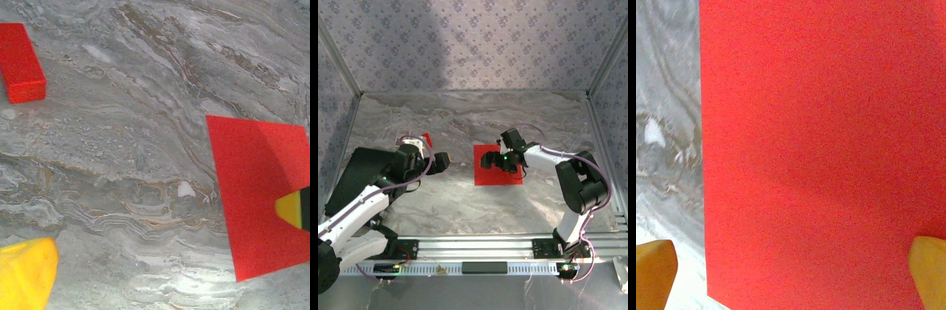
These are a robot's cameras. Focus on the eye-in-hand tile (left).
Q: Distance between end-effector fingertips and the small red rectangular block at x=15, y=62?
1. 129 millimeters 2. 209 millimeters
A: 2. 209 millimeters
